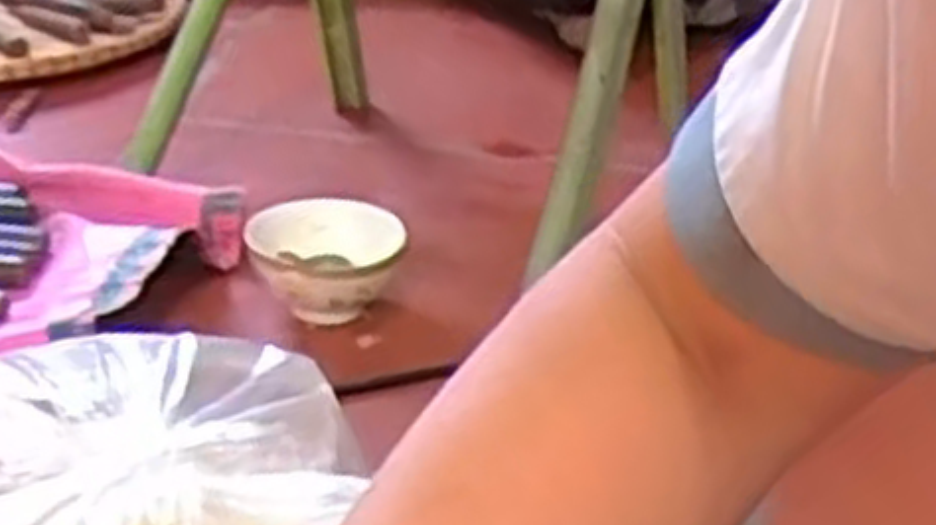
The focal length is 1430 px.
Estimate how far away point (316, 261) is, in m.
0.956
